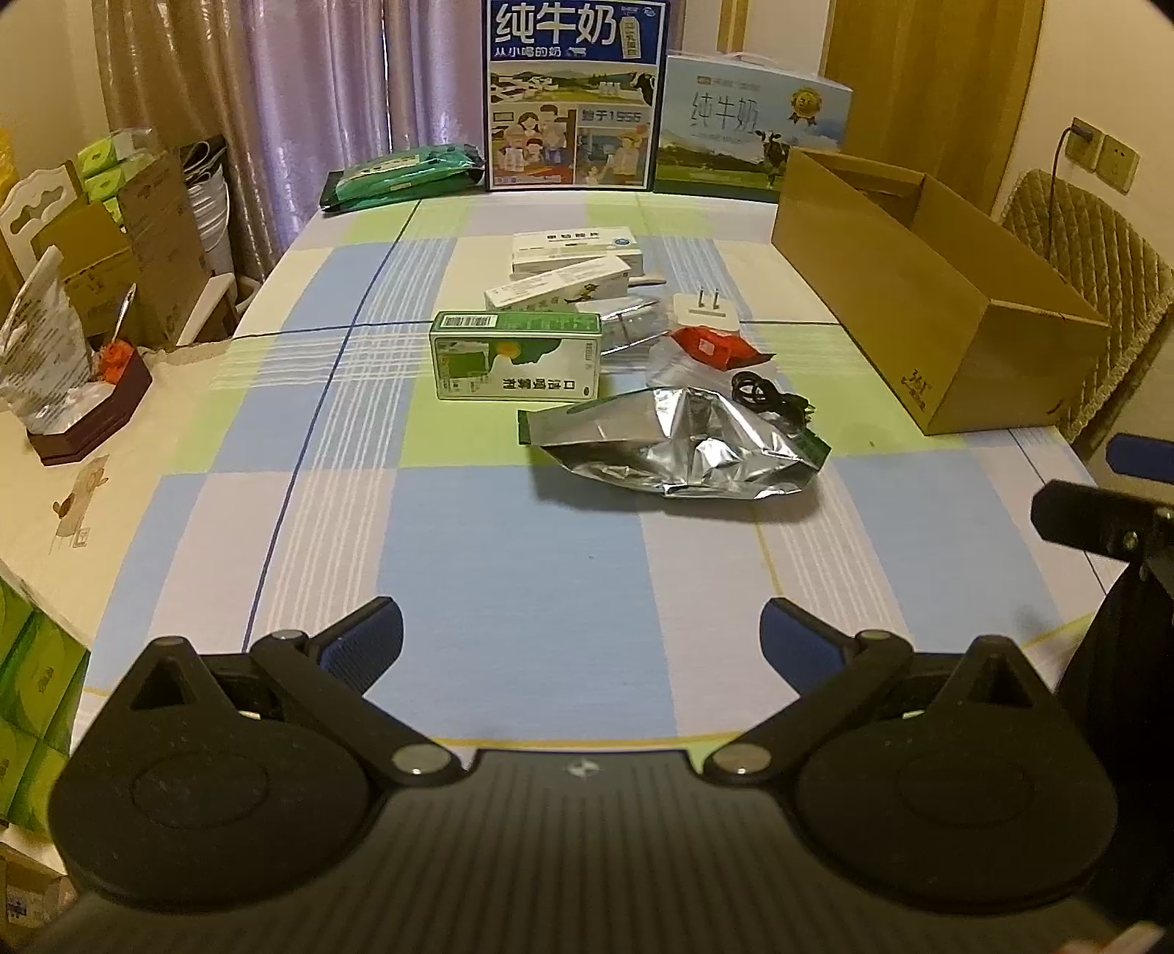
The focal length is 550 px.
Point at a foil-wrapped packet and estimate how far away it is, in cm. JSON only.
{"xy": [670, 442], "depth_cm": 31.1}
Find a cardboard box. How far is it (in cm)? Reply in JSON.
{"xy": [972, 329], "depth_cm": 31.1}
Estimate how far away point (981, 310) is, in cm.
29.8
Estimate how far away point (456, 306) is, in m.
0.47
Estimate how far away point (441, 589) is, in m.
0.28
